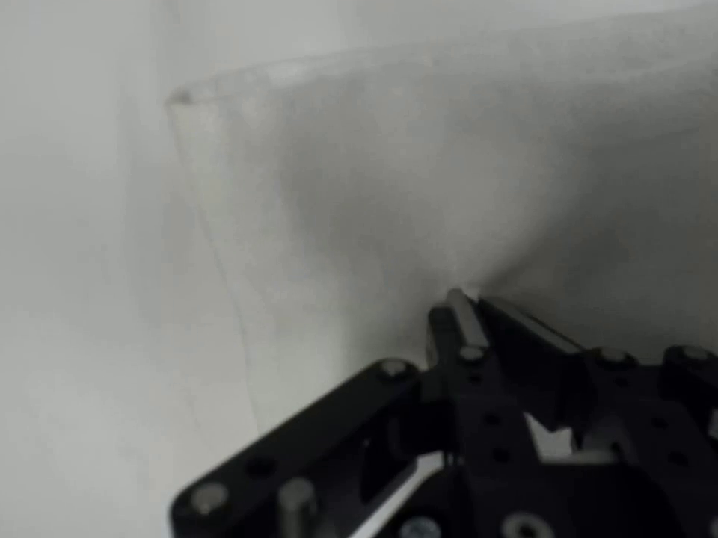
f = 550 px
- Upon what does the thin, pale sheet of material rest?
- It lies on a plain white surface.
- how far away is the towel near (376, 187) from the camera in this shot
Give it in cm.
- 18.0cm
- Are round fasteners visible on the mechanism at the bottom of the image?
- Yes, several are visible.
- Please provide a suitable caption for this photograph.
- A black robotic gripper reaches towards a pale piece of cloth on a white surface.
